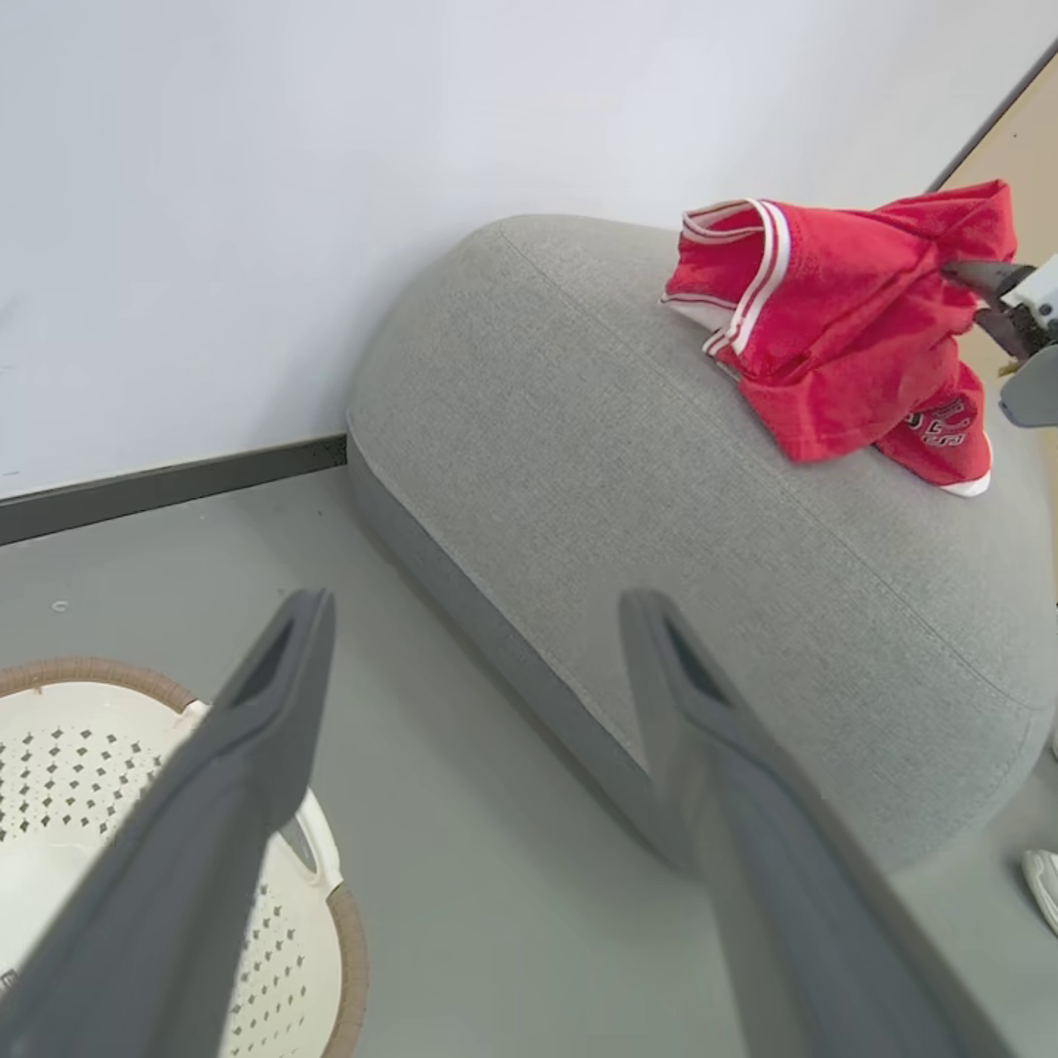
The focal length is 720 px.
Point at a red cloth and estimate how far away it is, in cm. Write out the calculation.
Position in the image: (822, 296)
Opposite edges: (669, 303), (954, 335)
Size in pixels = √((954 − 669)² + (335 − 303)²) = 287 px
Real size ≈ 16.5 cm
Distance = focal length × real size ÷ size in pixels = 720 × 16.5 ÷ 287 = 41.4 cm
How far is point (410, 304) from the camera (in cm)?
55.8
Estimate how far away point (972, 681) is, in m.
0.406
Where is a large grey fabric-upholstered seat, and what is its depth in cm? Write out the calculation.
Position in the image: (573, 472)
Opposite edges: (360, 371), (1039, 751)
Size in pixels = √((1039 − 360)² + (751 − 371)²) = 778 px
Real size ≈ 53.4 cm
Distance = focal length × real size ÷ size in pixels = 720 × 53.4 ÷ 778 = 49.4 cm
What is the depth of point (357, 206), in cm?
49.5
